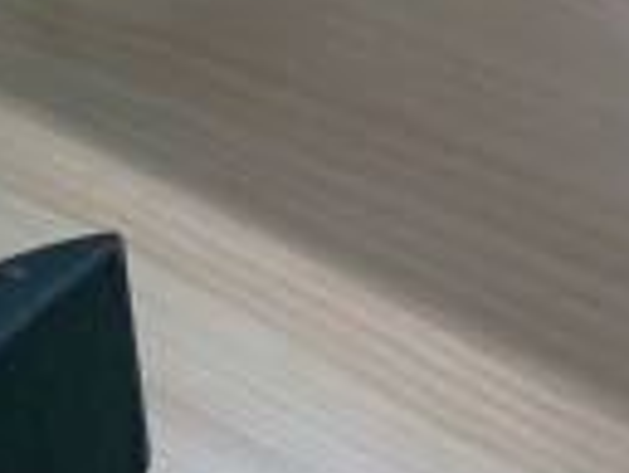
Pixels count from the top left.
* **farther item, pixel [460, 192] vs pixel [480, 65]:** Pixel [480, 65]
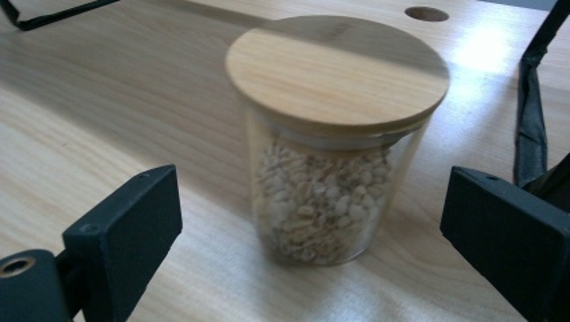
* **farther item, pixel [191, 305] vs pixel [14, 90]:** Pixel [14, 90]
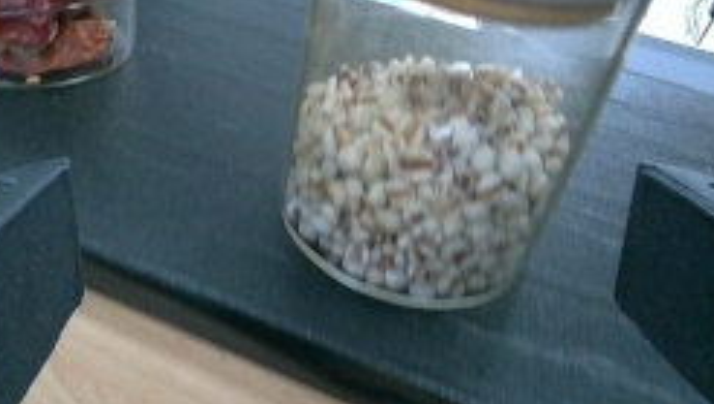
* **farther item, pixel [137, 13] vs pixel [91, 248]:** Pixel [137, 13]
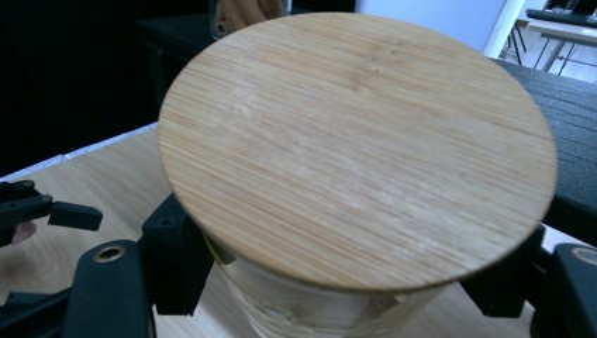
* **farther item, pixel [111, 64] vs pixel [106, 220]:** Pixel [111, 64]
